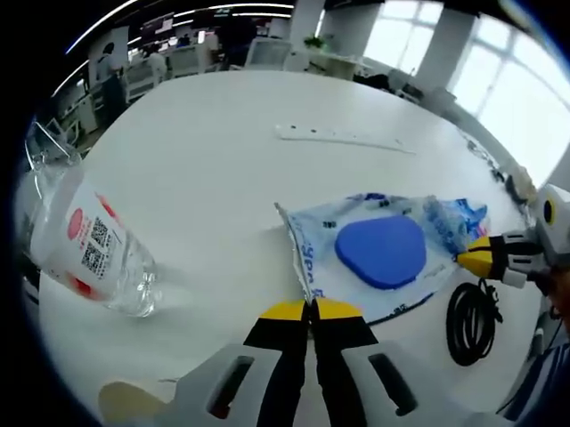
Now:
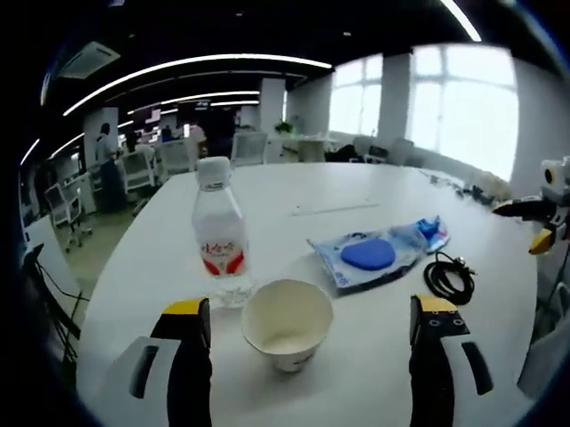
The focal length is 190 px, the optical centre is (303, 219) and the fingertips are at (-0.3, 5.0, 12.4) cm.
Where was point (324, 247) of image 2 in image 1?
[306, 220]
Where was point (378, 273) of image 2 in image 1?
[389, 299]
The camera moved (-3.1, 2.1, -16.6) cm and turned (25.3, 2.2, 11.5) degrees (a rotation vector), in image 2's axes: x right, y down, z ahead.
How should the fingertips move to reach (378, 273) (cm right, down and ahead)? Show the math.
Match in image 1: (389, 299)
Lens distortion: significant, but it mostly cancels in the depth
With the camera's turn undone = (389, 299) rotated by (-25.3, -2.2, -11.5) degrees = (436, 398)
Parallax in y = 398 − 273 = 125 px
Pixels from centre = 398 − 219 = 179 px
Depth = (focal length × move down − pixels from centre × move ahead) / parallax = (190 × 2.1 − 179 × (-16.6)) / 125 = (399 − (-2971.4)) / 125 = 3370.4 / 125 = 27.0 cm
Right of the camera ≈ 11.5 cm
Down from the camera ≈ 8.4 cm
Offset = (right, down, depth) − fingertips = (11.5, 8.4, 27.0) − (-0.3, 5.0, 12.4) = (11.8, 3.4, 14.6) cm
Between the fingers? no
